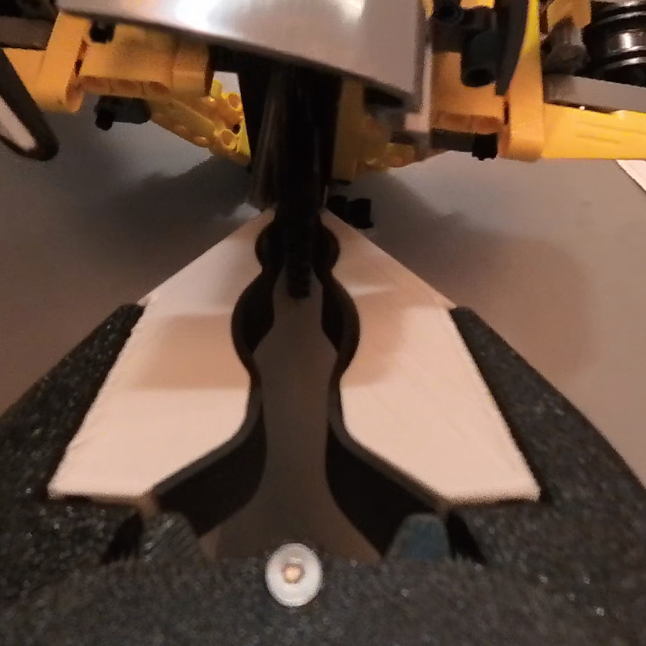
Q1. Along the viewing direction, how far away is the spot at pixel x=554, y=196, in inches? Round it. Number only.
A1. 7

Q2. what is distance of the spot at pixel x=142, y=85 to the camera
(Unit: inches) Round it. Number only.
A2. 4

Q3. Camera distance of the spot at pixel x=40, y=162, in inches? Round it. Number only.
A3. 7

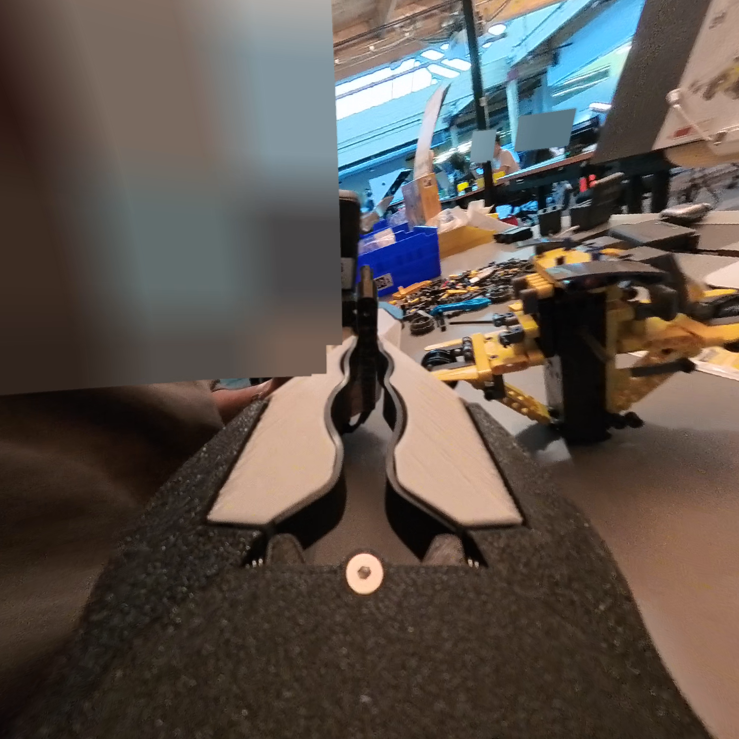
Q4. Along the viewing direction, how far away is the spot at pixel x=652, y=596, in inches? Round it. Number only.
A4. 5

Q5. what is distance of the spot at pixel x=371, y=408 to the camera
(Unit: inches) Round it. Number only.
A5. 6

Q6. Camera distance of the spot at pixel x=681, y=317, in inches? Round it. Number only.
A6. 7

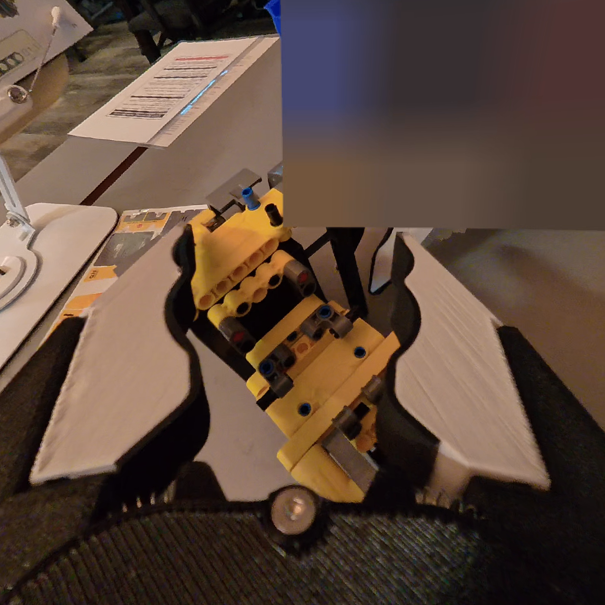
Q7. Along the viewing direction, how far away is the spot at pixel x=155, y=329, in inches? Round it. Number only.
A7. 3

Q8. what is distance of the spot at pixel x=140, y=522 to the camera
(Unit: inches) Round it. Number only.
A8. 2

Q9. Camera distance of the spot at pixel x=540, y=449, in inches? Round it. Number only.
A9. 3

